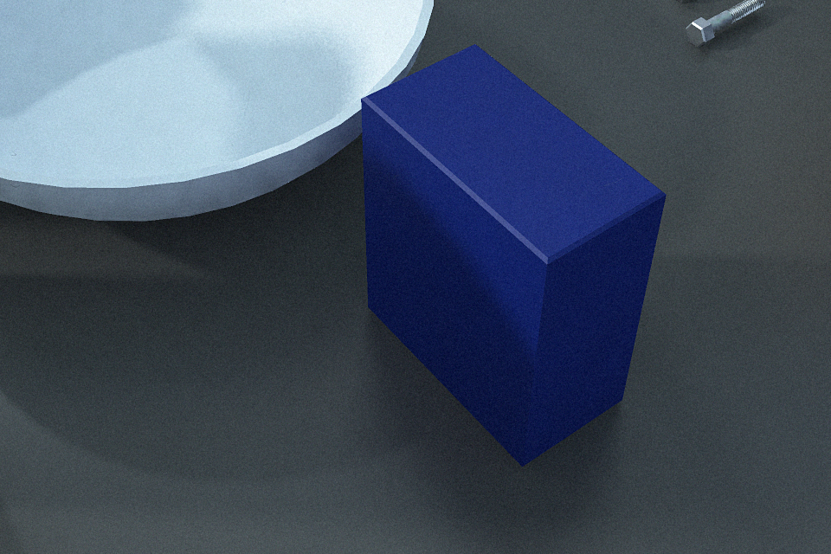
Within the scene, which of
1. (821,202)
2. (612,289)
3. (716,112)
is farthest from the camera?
(716,112)

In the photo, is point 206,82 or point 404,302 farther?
point 206,82

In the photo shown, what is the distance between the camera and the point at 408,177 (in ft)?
0.92

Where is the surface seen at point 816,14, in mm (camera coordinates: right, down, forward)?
(134, -88, 423)

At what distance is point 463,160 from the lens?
0.877ft

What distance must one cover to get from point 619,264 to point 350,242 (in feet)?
0.34

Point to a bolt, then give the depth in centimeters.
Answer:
(718,22), 41.0 centimeters

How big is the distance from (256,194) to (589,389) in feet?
0.33

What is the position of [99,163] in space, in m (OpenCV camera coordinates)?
(-0.092, -0.033, 0.366)

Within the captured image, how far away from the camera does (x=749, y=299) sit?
0.34m

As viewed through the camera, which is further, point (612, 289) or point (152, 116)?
point (152, 116)

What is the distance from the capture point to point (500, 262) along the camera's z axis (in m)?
0.26

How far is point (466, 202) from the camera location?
0.866 feet

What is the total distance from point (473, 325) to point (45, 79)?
0.18m

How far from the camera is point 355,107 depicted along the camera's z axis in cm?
32.3

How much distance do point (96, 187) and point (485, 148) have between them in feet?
0.32

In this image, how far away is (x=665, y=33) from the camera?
41.6 cm

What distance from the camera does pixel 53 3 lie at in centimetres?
40.7
